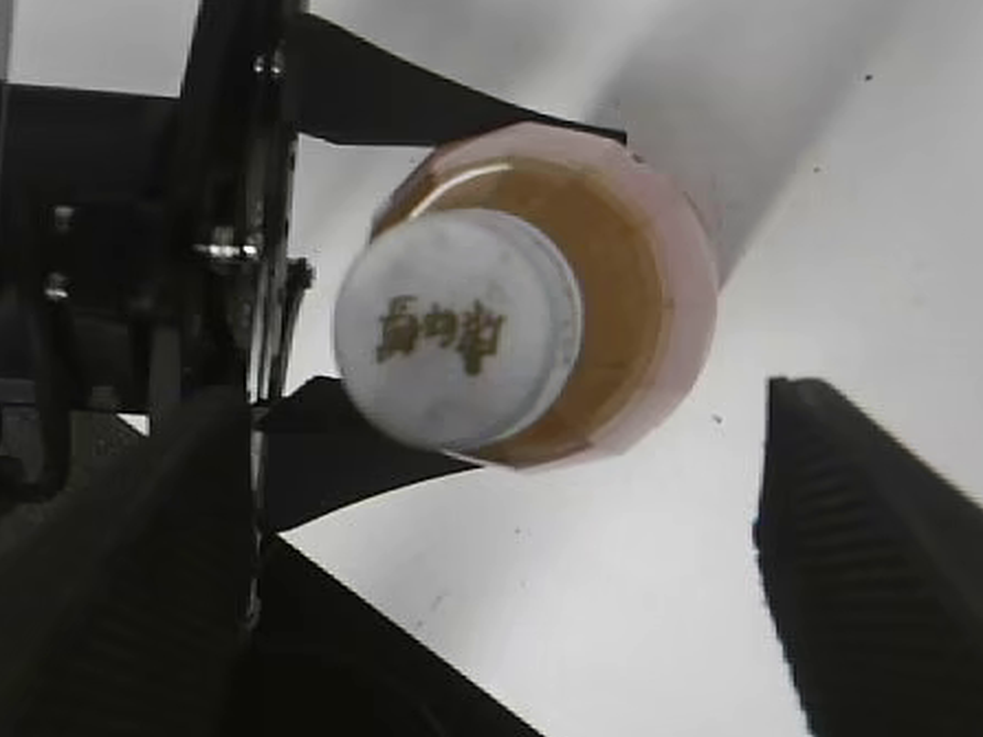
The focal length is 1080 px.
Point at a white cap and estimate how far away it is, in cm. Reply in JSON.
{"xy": [458, 313], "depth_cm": 13.3}
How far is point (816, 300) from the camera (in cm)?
34.3
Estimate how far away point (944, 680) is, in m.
0.075
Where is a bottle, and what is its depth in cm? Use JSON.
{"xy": [526, 306], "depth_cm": 13.4}
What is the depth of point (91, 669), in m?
0.078
